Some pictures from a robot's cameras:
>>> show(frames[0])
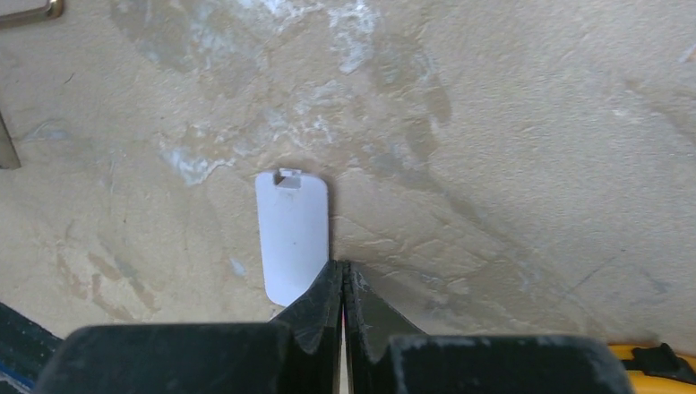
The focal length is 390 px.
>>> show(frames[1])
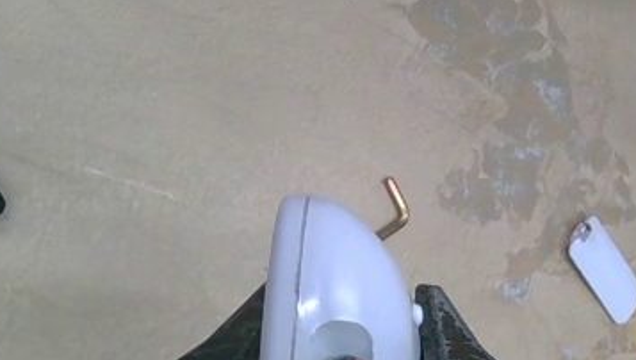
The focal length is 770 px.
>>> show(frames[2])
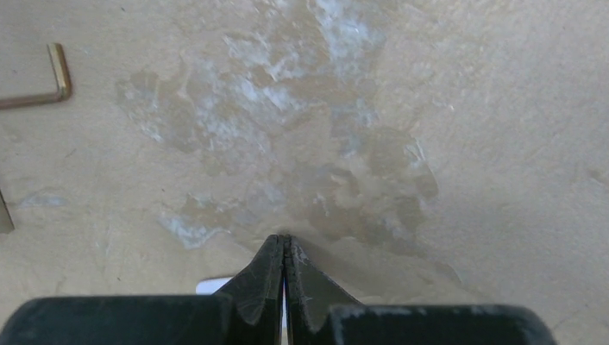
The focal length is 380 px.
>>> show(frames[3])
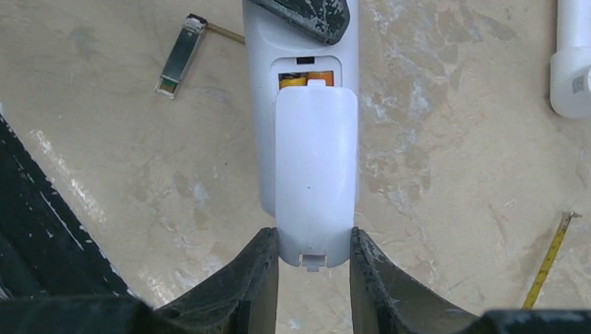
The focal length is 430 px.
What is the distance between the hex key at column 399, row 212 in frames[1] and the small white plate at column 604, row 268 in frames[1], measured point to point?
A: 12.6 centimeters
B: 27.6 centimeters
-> A
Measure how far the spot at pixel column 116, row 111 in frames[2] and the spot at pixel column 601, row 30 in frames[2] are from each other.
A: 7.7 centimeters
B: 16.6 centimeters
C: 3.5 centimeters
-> B
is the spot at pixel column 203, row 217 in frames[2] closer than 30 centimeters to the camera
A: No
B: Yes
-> B
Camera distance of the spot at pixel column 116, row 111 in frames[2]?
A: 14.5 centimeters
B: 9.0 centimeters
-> A
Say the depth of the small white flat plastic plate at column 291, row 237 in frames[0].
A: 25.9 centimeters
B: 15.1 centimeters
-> B
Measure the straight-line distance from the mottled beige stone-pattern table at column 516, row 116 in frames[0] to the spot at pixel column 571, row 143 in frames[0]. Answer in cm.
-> 1.8 centimeters
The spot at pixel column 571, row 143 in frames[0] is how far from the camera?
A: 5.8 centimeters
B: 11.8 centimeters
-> B
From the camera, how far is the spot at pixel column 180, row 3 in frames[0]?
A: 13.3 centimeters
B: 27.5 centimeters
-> A
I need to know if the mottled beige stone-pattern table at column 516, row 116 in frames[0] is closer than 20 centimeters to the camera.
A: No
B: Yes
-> B
